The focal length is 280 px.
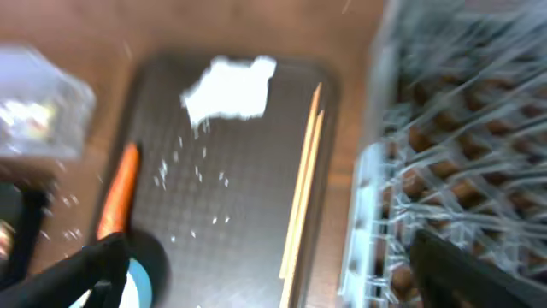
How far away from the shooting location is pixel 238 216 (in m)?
0.353

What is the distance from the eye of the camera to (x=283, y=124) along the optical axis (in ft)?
1.188

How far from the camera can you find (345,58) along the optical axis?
1.199ft

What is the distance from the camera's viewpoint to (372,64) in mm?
357

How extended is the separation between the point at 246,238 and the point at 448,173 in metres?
0.250

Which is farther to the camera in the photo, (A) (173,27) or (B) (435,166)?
(A) (173,27)

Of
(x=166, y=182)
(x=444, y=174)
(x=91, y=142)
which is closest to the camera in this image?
(x=444, y=174)

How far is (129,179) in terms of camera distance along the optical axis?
376 mm

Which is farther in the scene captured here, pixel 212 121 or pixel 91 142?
pixel 91 142

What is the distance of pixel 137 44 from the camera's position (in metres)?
0.431

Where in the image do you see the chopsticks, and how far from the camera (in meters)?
(303, 197), 0.341 meters

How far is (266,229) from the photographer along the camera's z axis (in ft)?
1.129

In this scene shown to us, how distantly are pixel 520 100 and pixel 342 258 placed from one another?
0.267 metres

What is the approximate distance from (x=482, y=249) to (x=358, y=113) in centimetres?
19.7

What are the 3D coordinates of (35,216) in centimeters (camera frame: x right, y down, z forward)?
(-34.6, 9.5, 40.3)

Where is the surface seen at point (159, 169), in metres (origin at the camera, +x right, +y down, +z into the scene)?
(-0.155, 0.024, 0.384)

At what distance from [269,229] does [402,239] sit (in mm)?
152

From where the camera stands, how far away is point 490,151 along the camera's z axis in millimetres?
304
